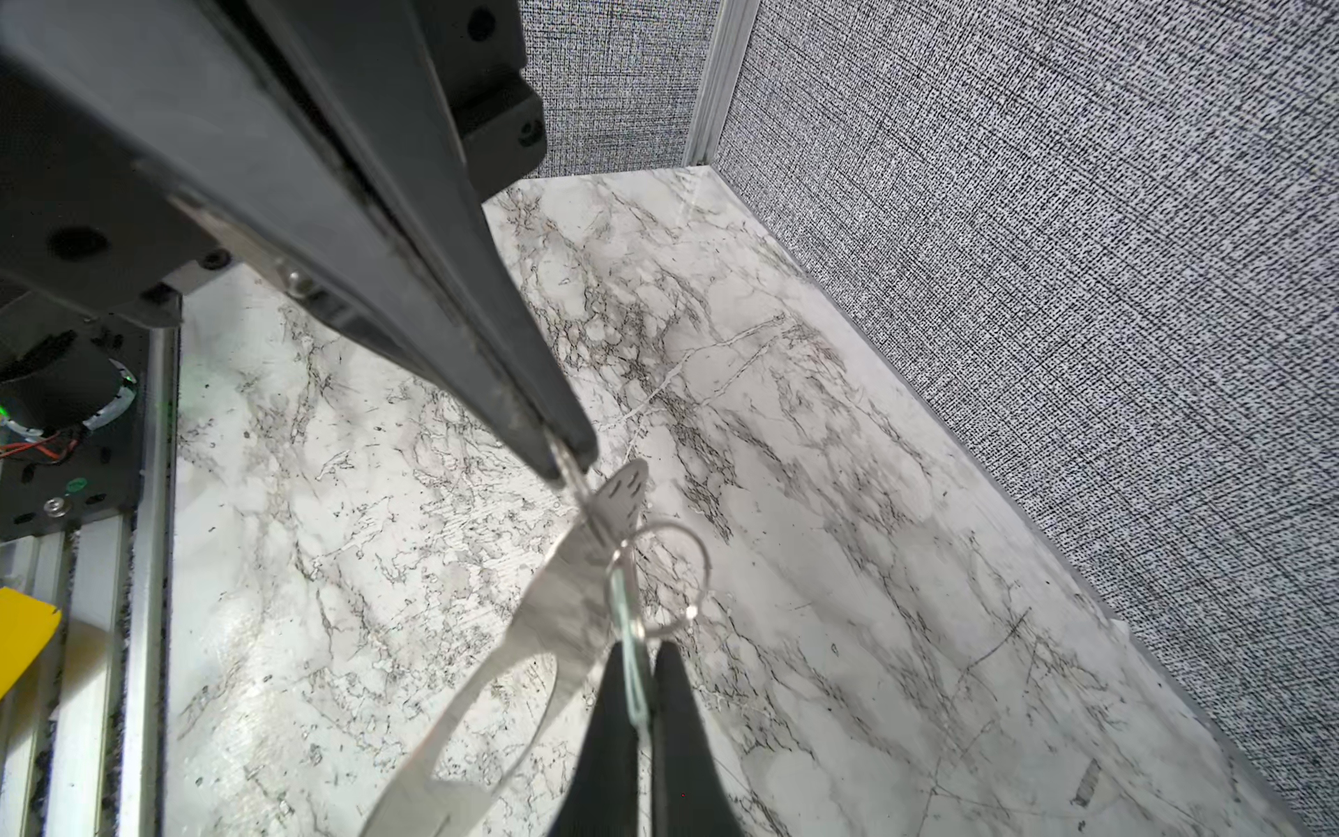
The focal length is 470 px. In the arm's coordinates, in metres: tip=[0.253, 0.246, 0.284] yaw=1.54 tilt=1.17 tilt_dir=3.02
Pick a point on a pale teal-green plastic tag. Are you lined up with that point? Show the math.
Pale teal-green plastic tag: pixel (632, 677)
Going straight down, the gripper lands at: (553, 768)
Offset right in the image ≈ -0.005 m (measured in the arm's xy plane; from this camera angle, the point appears right of the landing spot)
Offset up in the image ≈ -0.004 m
Image right, in the arm's axes = (cos(yaw), sin(yaw)) = (cos(1.54), sin(1.54)) = (0.031, 1.000)
Image up, in the arm's axes = (-sin(yaw), cos(yaw)) = (-1.000, 0.031)
Move = offset right × image right + offset up × image up = -0.005 × (0.031, 1.000) + (-0.004) × (-1.000, 0.031) = (0.004, -0.005) m
New position = tip + move = (0.253, 0.246) + (0.004, -0.005) = (0.257, 0.241) m
Length of the move = √(0.004² + (-0.005)²) = 0.006 m
Lined up (within 0.02 m)? 0.006 < 0.02, so yes
